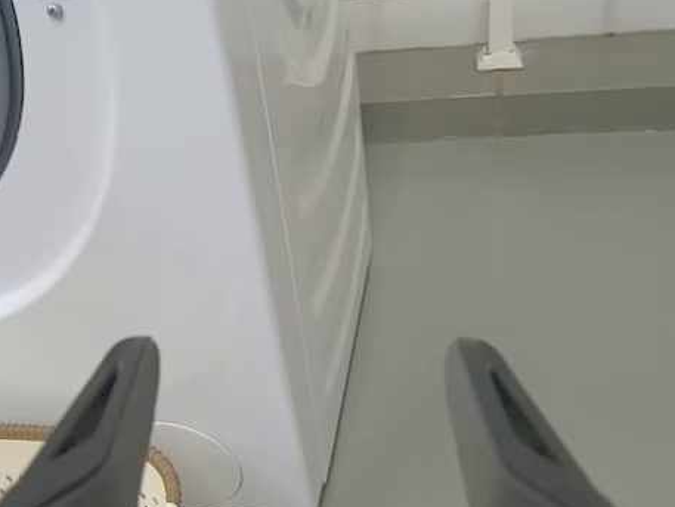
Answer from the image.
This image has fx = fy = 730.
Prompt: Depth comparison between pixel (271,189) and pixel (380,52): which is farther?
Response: Pixel (380,52) is deeper.

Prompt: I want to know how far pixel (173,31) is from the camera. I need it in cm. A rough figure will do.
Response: 38 cm.

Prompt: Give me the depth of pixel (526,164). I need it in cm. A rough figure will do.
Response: Somewhere near 112 cm.

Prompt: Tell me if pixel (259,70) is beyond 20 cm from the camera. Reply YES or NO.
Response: YES

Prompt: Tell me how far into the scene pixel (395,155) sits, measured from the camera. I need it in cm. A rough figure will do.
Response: Estimated at 120 cm.

